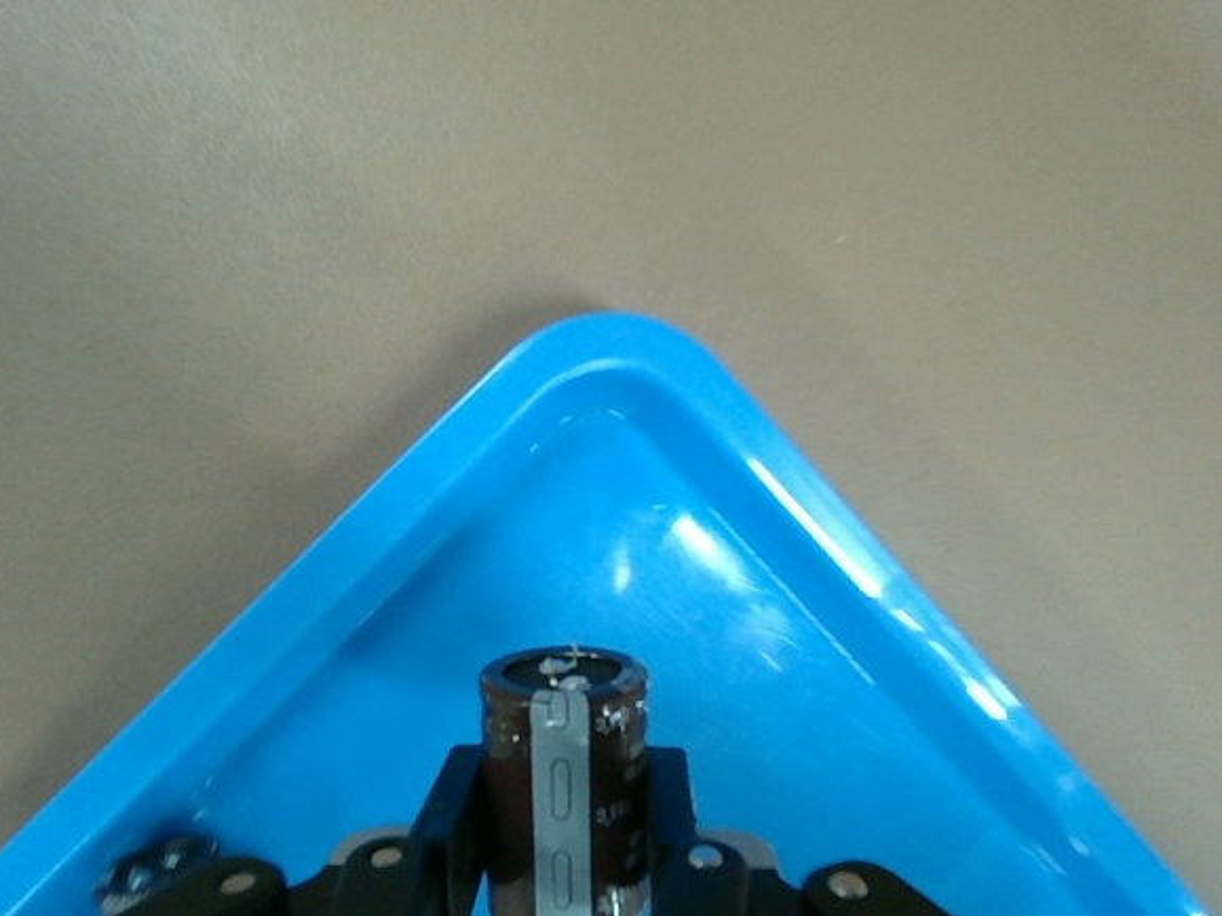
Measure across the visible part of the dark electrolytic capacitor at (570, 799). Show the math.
Actual span ≈ 2.6 cm
Opposite edges: (490, 799), (646, 799)
Span in pixels = 646 - 490 = 156 px
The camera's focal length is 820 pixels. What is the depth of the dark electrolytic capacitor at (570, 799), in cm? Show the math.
Depth = focal length · actual span / span in pixels = 820 · 2.6 / 156 = 13.7 cm
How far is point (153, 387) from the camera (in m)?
0.212
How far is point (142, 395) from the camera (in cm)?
21.2
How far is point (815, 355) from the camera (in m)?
0.235
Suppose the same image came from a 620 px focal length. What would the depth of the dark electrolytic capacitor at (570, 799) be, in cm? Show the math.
Depth = focal length · actual span / span in pixels = 620 · 2.6 / 156 = 10.3 cm
